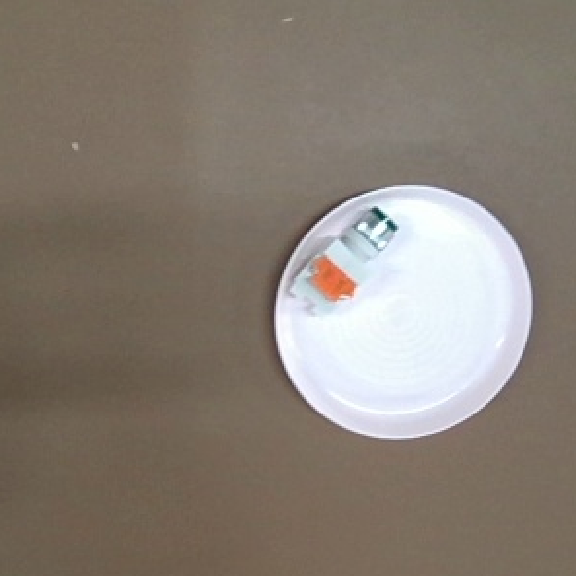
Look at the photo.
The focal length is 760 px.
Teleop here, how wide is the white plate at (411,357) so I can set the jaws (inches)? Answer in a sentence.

The real width of the white plate at (411,357) is roughly 7.2in.

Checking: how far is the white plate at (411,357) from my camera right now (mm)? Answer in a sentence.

The white plate at (411,357) lies at roughly 560mm from the camera.

